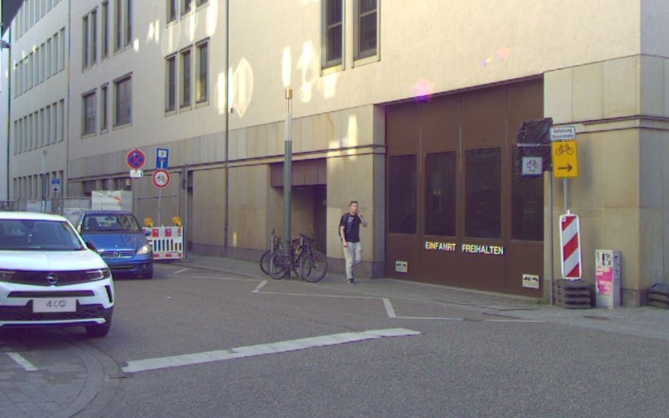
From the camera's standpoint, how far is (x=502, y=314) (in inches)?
420

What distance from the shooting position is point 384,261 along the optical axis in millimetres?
18005

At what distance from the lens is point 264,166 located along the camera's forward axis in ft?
71.5

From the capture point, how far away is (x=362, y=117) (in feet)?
59.1

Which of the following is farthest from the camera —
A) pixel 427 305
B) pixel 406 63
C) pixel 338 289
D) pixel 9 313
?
pixel 406 63

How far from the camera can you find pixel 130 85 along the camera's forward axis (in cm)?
3064

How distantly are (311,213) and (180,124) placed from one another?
23.7ft

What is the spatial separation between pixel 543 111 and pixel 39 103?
38.1 m

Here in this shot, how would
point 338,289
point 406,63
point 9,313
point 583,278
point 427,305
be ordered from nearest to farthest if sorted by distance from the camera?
point 9,313 → point 427,305 → point 583,278 → point 338,289 → point 406,63

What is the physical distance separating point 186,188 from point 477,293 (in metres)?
15.6

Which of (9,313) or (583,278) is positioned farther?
(583,278)

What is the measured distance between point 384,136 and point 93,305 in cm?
1095

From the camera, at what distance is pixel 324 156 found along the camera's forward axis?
19190 millimetres

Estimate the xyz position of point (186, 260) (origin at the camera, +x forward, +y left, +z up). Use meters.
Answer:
(20.78, 4.35, -1.45)

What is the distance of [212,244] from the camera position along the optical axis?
80.4 feet

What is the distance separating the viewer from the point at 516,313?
10.8 m

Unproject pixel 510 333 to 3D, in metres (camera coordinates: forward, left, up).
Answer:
(9.03, -2.07, -1.43)

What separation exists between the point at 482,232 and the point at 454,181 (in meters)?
1.27

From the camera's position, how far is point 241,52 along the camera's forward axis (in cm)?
2280

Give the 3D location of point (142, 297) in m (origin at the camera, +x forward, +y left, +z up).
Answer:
(12.09, 3.30, -1.46)

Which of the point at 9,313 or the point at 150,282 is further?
the point at 150,282

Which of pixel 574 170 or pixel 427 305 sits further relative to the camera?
pixel 574 170

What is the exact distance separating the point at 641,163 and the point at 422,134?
5.42 meters
